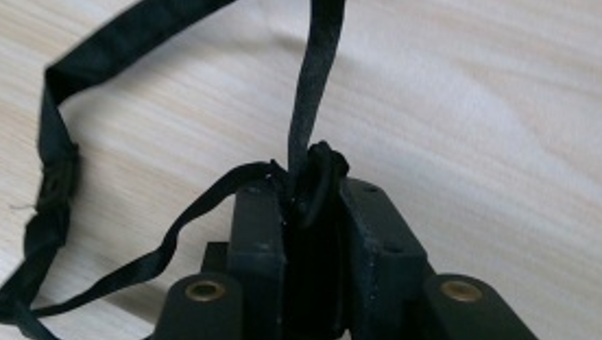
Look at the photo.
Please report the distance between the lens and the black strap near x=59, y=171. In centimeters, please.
15 centimeters
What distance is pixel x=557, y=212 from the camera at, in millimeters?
143 millimeters
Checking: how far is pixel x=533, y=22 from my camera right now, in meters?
0.16 meters
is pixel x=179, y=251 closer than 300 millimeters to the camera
Yes
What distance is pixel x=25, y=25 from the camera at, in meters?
0.16 meters
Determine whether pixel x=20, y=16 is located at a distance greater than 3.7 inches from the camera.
Yes
